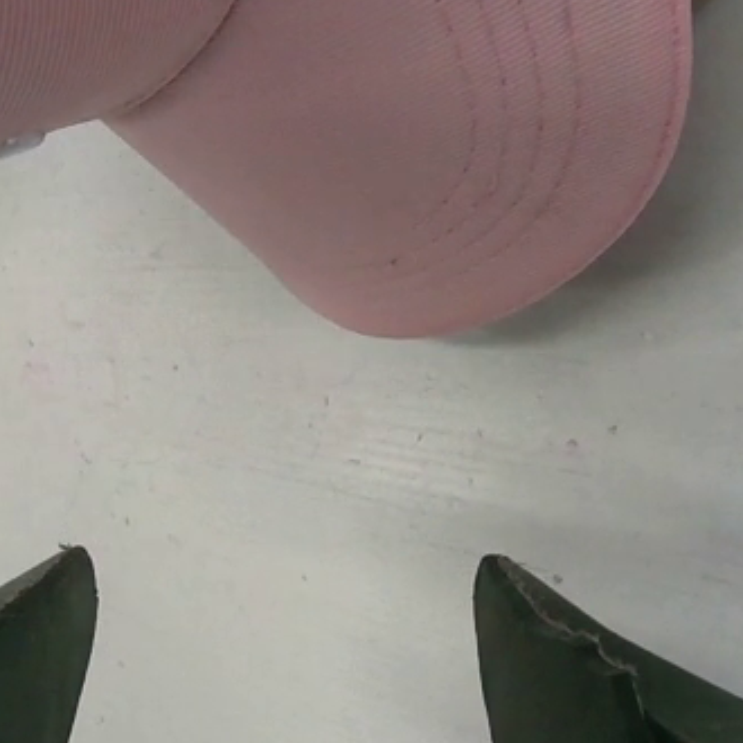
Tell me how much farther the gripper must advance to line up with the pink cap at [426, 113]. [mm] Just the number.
47
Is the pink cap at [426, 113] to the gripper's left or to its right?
right
